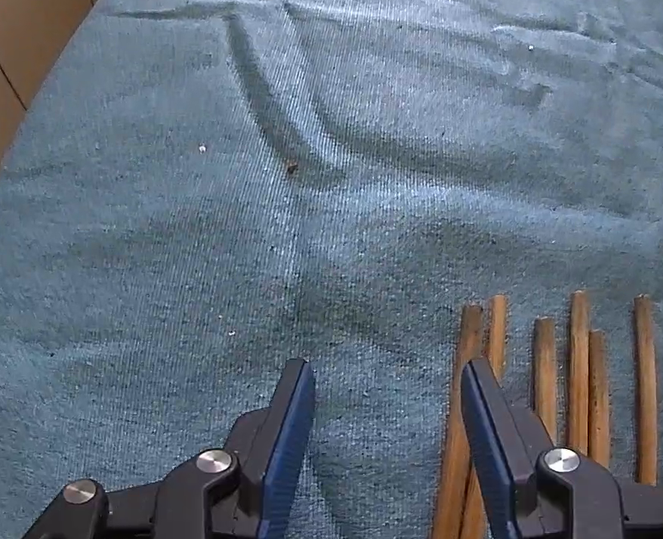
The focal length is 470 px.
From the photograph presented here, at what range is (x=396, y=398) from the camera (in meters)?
0.143

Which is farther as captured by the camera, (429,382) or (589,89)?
(589,89)

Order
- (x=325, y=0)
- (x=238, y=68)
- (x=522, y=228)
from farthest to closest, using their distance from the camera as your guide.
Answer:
(x=325, y=0)
(x=238, y=68)
(x=522, y=228)

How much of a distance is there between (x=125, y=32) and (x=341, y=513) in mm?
232

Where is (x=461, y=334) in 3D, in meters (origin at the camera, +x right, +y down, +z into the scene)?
(0.044, 0.022, 0.151)

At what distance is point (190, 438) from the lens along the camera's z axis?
0.442 ft

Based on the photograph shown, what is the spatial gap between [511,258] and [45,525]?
0.163 m

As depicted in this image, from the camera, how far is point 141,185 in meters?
0.166

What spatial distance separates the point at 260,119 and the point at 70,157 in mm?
83

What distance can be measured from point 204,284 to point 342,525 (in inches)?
3.54

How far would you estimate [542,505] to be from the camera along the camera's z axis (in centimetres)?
6.5

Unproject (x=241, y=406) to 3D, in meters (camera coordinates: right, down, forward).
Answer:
(-0.029, 0.043, 0.140)

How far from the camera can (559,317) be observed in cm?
15.6

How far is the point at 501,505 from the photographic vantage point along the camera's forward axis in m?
0.069

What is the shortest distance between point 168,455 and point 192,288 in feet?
0.184

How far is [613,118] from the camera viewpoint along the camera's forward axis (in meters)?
0.197

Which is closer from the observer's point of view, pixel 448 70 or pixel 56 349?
pixel 56 349

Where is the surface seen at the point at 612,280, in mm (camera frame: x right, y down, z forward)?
(113, 5, 162)

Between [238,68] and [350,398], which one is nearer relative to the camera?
[350,398]

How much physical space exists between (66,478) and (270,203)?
0.400 feet

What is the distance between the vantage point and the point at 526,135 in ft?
0.613

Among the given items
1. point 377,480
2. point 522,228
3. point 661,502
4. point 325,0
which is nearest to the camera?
point 661,502

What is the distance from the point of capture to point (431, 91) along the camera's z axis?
0.192 meters
